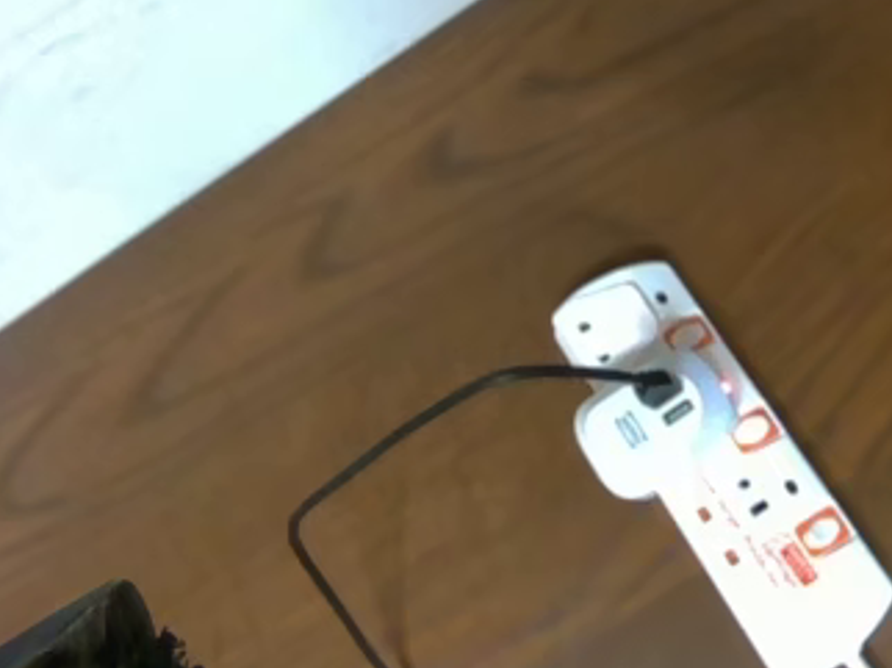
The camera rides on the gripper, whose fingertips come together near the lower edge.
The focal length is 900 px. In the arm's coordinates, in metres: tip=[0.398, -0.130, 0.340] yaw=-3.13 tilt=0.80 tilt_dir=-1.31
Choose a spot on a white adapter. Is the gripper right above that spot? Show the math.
White adapter: pixel (688, 444)
Spot straight below the gripper: (769, 628)
Error right in the image ≈ -0.028 m
Error up in the image ≈ 0.076 m
Image right, in the arm's axes = (cos(yaw), sin(yaw)) = (cos(-3.13), sin(-3.13)) = (-1.000, -0.012)
Image up, in the arm's axes = (-sin(yaw), cos(yaw)) = (0.012, -1.000)
Move = error right * image right + error up * image up = -0.028 * (-1.000, -0.012) + 0.076 * (0.012, -1.000) = (0.029, -0.076) m
New position = tip + move = (0.398, -0.130) + (0.029, -0.076) = (0.427, -0.206) m
Distance to move = sqrt(0.029^2 + (-0.076)^2) = 0.081 m
Lined up (within 0.02 m)? 0.081 >= 0.02, so no
